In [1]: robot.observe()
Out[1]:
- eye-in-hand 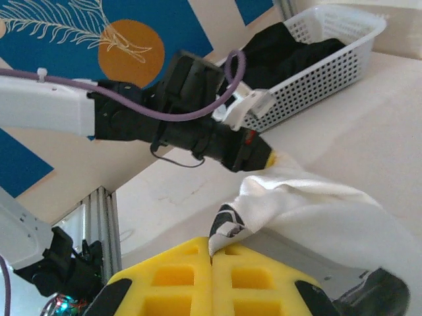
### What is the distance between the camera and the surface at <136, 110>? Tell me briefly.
Depth: 0.294 metres.

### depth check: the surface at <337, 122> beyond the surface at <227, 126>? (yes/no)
Yes

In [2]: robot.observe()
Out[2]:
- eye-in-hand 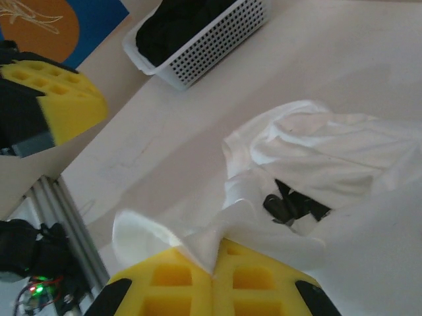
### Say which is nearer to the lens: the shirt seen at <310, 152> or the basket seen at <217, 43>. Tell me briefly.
The shirt is the nearer one.

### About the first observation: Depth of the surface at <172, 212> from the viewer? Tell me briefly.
Roughly 0.538 metres from the viewpoint.

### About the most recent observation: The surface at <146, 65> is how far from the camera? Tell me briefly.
Its depth is about 0.555 metres.

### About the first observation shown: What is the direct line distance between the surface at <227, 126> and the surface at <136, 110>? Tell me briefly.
Roughly 0.138 metres in a straight line.

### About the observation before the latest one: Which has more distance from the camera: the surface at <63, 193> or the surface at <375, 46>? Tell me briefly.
The surface at <63, 193> is more distant.

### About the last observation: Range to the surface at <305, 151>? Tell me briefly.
Roughly 0.343 metres.

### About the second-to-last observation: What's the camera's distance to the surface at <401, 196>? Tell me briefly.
Estimated at 0.341 metres.

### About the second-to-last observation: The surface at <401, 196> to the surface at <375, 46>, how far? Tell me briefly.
About 0.382 metres apart.

